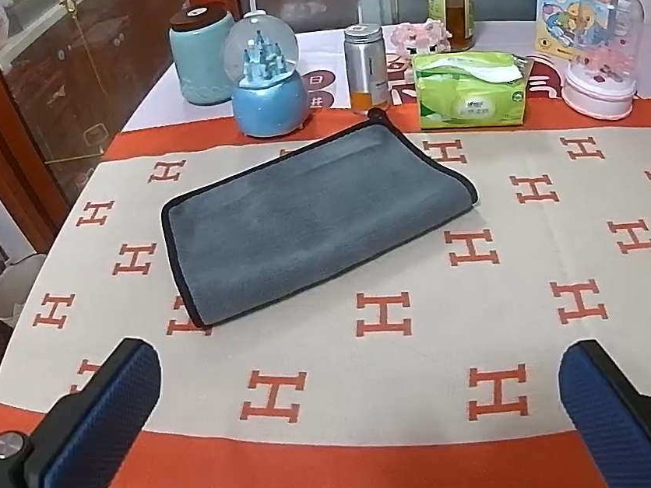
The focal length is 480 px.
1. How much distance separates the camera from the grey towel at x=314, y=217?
About 47.9 cm.
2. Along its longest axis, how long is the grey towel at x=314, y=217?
About 29.7 cm.
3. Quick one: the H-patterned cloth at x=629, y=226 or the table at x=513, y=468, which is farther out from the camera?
The H-patterned cloth.
